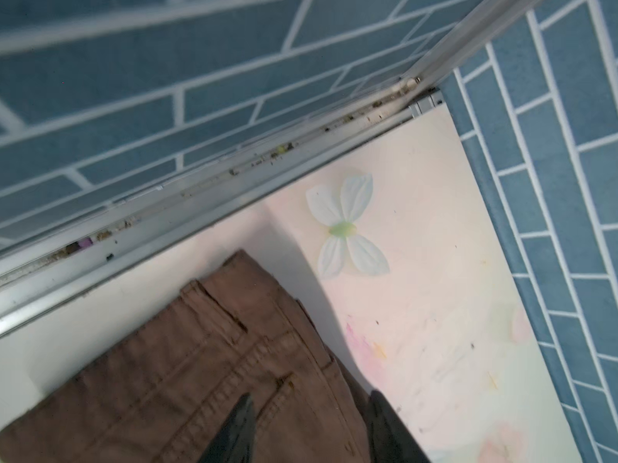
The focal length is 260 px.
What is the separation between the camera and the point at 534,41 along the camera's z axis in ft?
0.922

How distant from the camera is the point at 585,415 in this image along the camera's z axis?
1.267 ft

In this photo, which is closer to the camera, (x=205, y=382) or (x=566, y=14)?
(x=205, y=382)

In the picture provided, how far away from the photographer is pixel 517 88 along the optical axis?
30.6cm

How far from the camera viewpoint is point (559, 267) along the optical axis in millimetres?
340

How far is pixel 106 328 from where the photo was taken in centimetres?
17.6

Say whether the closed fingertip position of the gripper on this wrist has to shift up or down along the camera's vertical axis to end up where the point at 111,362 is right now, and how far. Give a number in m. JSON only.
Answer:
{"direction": "down", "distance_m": 0.025}

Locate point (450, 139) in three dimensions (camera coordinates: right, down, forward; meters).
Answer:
(0.191, -0.114, 0.358)

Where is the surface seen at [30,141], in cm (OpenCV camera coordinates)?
(-11.5, -3.5, 11.0)

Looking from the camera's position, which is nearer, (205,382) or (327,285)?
(205,382)

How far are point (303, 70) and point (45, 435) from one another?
268mm

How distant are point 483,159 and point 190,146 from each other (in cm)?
37.2

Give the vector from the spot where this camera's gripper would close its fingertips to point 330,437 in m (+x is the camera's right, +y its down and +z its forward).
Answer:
(0.019, 0.112, 0.126)

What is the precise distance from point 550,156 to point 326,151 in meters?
0.260

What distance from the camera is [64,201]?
0.172 meters

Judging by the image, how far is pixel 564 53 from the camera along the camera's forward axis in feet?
0.878

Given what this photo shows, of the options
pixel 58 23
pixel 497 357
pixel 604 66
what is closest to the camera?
pixel 58 23

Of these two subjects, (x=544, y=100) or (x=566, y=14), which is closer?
(x=566, y=14)

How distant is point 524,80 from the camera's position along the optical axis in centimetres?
29.9

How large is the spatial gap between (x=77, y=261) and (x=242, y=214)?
13.6cm

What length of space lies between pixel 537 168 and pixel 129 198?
1.463 feet

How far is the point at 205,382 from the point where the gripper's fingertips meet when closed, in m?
0.135

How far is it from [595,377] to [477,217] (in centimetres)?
27.4

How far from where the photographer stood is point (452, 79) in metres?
0.356

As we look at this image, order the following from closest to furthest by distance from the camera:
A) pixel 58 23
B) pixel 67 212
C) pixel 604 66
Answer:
pixel 58 23 < pixel 67 212 < pixel 604 66

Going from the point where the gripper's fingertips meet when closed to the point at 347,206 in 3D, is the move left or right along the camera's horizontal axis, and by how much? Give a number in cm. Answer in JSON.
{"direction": "right", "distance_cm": 4.1}

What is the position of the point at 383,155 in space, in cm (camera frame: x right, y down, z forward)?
(8.6, -8.0, 30.5)
